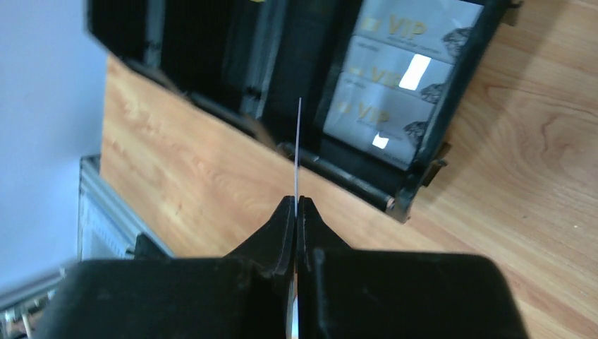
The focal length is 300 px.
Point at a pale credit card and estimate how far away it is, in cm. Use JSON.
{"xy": [376, 118], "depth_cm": 23.8}
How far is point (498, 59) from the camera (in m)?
0.192
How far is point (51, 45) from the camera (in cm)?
43.8
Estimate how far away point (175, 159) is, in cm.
40.6
